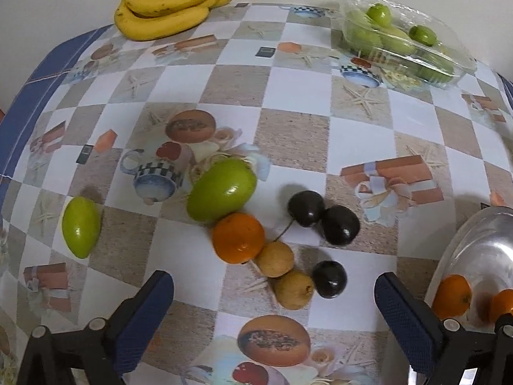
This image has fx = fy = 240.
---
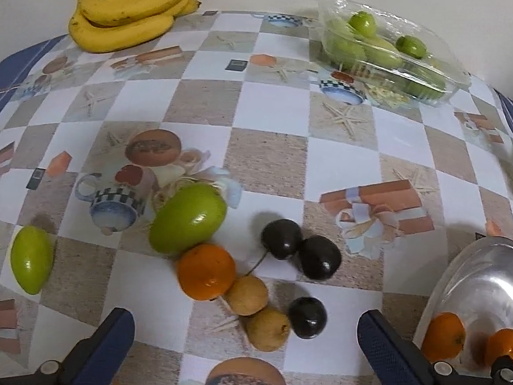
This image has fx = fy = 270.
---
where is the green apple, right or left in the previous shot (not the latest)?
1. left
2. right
2.
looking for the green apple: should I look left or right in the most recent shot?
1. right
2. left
1.
